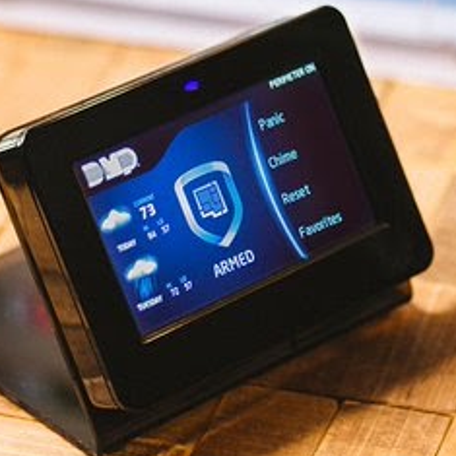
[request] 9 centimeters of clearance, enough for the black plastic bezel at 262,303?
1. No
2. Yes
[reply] 1. No
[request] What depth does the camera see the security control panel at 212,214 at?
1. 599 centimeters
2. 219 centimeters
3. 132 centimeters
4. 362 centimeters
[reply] 3. 132 centimeters
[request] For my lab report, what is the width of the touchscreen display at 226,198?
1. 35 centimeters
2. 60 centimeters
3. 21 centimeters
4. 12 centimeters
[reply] 4. 12 centimeters
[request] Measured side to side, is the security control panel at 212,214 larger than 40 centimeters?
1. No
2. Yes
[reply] 1. No
